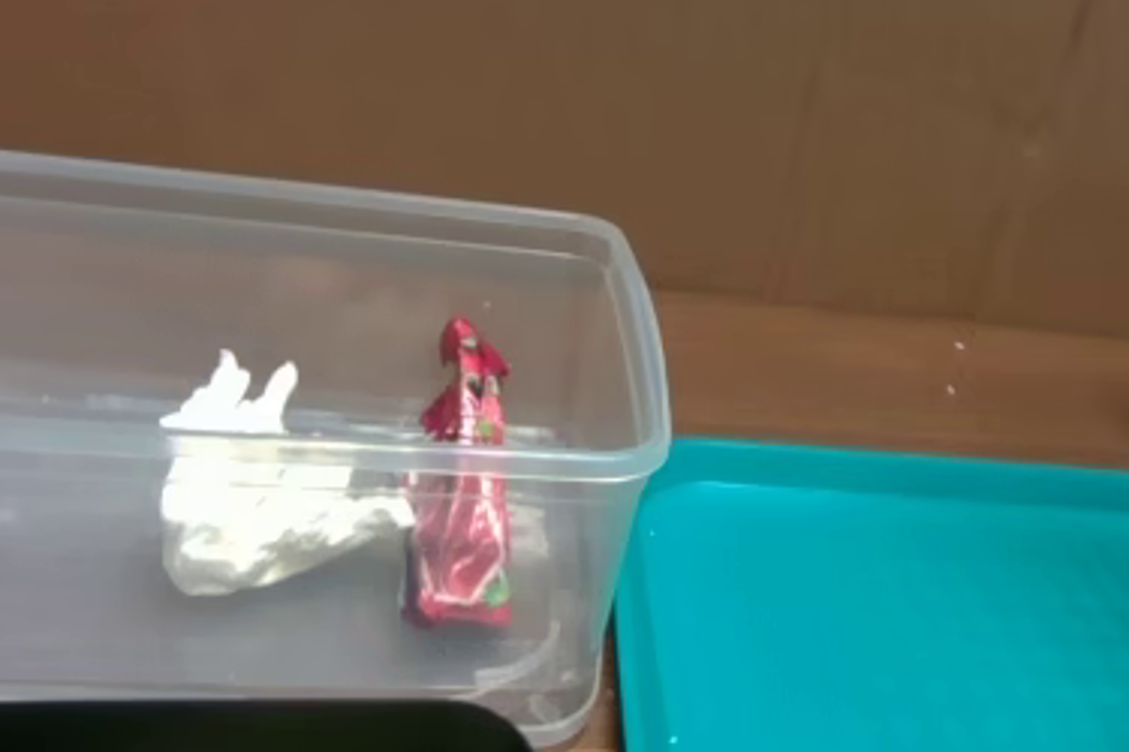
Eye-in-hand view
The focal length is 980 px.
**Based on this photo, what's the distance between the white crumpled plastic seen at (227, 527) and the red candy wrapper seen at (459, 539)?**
Estimated: 2.3 inches.

